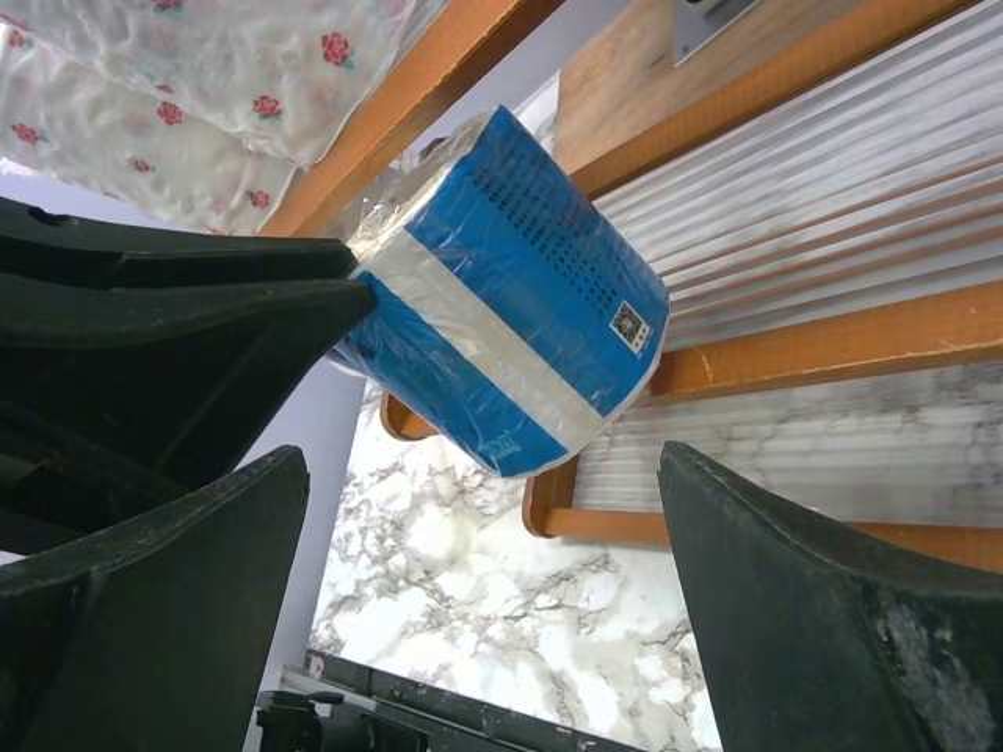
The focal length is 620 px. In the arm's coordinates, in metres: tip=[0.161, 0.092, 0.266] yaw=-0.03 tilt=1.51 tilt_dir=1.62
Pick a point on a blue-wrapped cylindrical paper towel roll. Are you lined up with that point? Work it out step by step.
Blue-wrapped cylindrical paper towel roll: at (513, 329)
Where the gripper would land if lowered straight down: (939, 610)
Offset right in the image: about -0.015 m
Offset up in the image: about 0.061 m
Image right, in the arm's axes = (cos(yaw), sin(yaw)) = (cos(-0.03), sin(-0.03)) = (1.000, -0.030)
Image up, in the arm's axes = (-sin(yaw), cos(yaw)) = (0.030, 1.000)
Move = offset right * image right + offset up * image up = -0.015 * (1.000, -0.030) + 0.061 * (0.030, 1.000) = (-0.013, 0.061) m
New position = tip + move = (0.161, 0.092) + (-0.013, 0.061) = (0.148, 0.153) m
Distance to move = sqrt((-0.013)^2 + 0.061^2) = 0.062 m
Lined up (within 0.02 m)? 0.062 >= 0.02, so no
